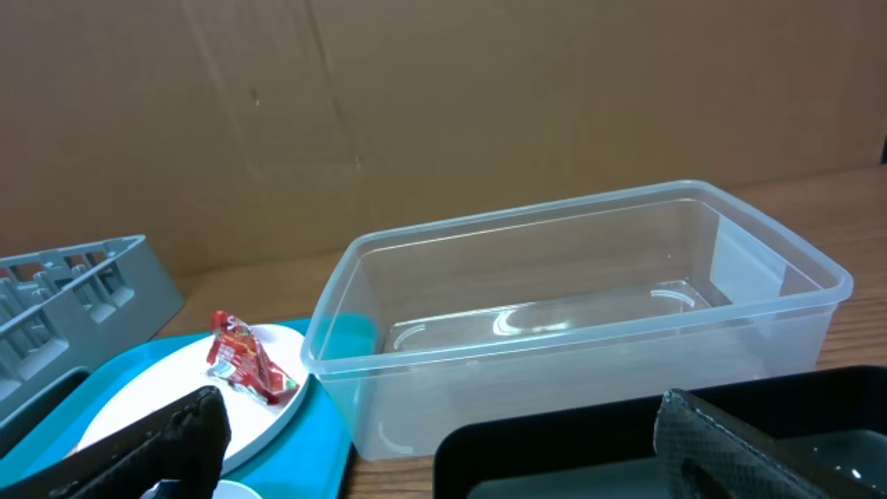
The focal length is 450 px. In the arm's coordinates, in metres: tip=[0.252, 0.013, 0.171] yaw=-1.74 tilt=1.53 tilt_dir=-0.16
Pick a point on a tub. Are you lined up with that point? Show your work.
Tub: pixel (582, 333)
Where the gripper would land, going straight down: below the image
Gap right in the image ≈ 0.063 m
Gap up in the image ≈ 0.143 m
Image right, in the arm's axes = (cos(yaw), sin(yaw)) = (cos(-1.74), sin(-1.74)) = (-0.168, -0.986)
Image up, in the arm's axes = (-sin(yaw), cos(yaw)) = (0.986, -0.168)
Move = gap right × image right + gap up × image up = 0.063 × (-0.168, -0.986) + 0.143 × (0.986, -0.168) = (0.130, -0.086) m
New position = tip + move = (0.252, 0.013) + (0.130, -0.086) = (0.382, -0.073) m
Length of the move = √(0.130² + (-0.086)²) = 0.156 m
Lined up (within 0.02 m)? 0.156 ≥ 0.02, so no
